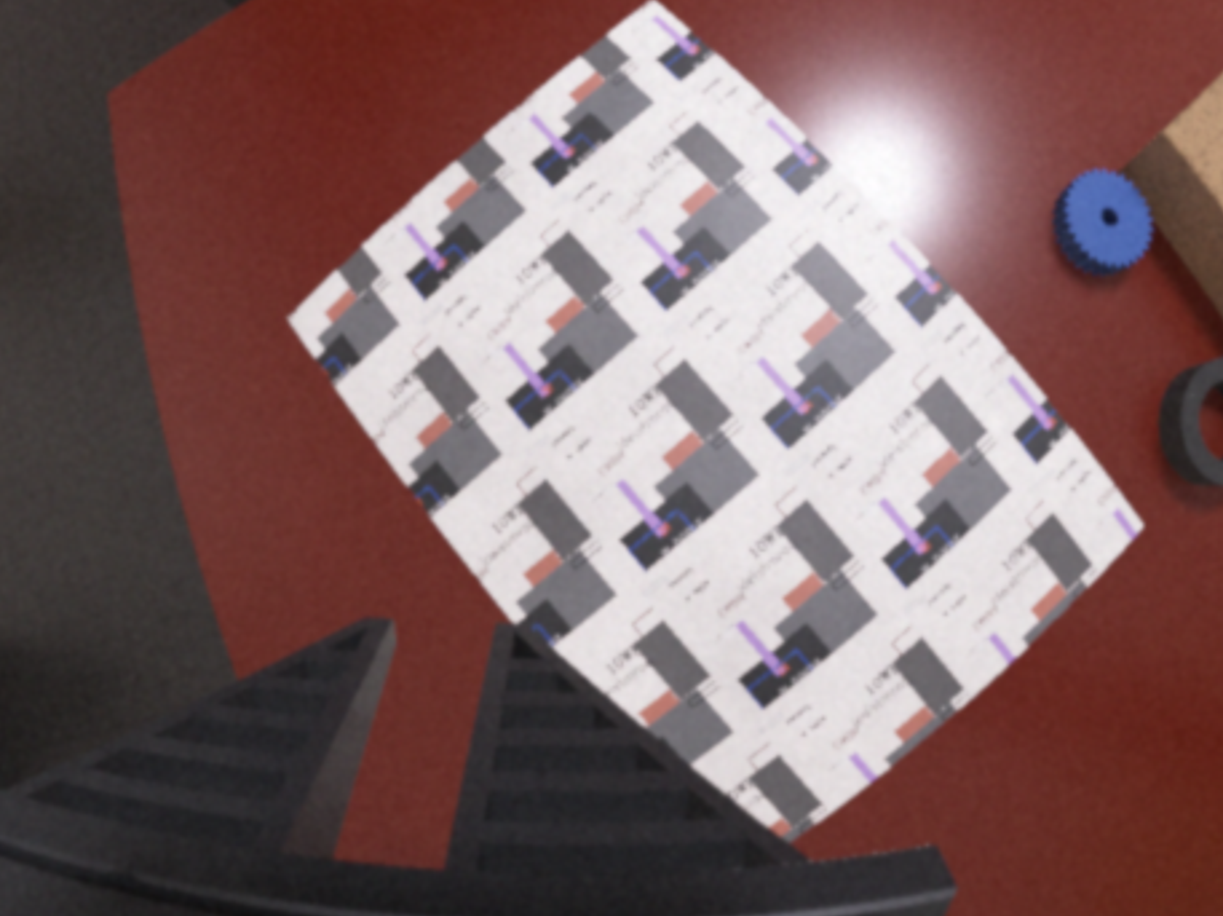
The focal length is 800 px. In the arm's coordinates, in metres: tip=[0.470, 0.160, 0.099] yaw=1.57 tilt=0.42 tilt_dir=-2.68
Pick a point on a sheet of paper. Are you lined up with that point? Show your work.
Sheet of paper: pixel (715, 424)
Going straight down, the gripper lands at: (624, 541)
Error right in the picture ≈ 0.034 m
Error up in the picture ≈ 0.044 m
Picture right, in the arm's axes = (cos(yaw), sin(yaw)) = (cos(1.57), sin(1.57)) = (0.001, 1.000)
Picture up, in the arm's axes = (-sin(yaw), cos(yaw)) = (-1.000, 0.001)
Move = error right * picture right + error up * picture up = 0.034 * (0.001, 1.000) + 0.044 * (-1.000, 0.001) = (-0.044, 0.034) m
New position = tip + move = (0.470, 0.160) + (-0.044, 0.034) = (0.426, 0.194) m
Distance to move = sqrt((-0.044)^2 + 0.034^2) = 0.056 m
Lined up (within 0.02 m)? 0.056 >= 0.02, so no
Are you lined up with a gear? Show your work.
Gear: pixel (1101, 223)
Going straight down, the gripper lands at: (624, 541)
Error right in the picture ≈ 0.188 m
Error up in the picture ≈ 0.116 m
Picture right, in the arm's axes = (cos(yaw), sin(yaw)) = (cos(1.57), sin(1.57)) = (0.001, 1.000)
Picture up, in the arm's axes = (-sin(yaw), cos(yaw)) = (-1.000, 0.001)
Move = error right * picture right + error up * picture up = 0.188 * (0.001, 1.000) + 0.116 * (-1.000, 0.001) = (-0.116, 0.188) m
New position = tip + move = (0.470, 0.160) + (-0.116, 0.188) = (0.354, 0.348) m
Distance to move = sqrt((-0.116)^2 + 0.188^2) = 0.221 m
Lined up (within 0.02 m)? 0.221 >= 0.02, so no
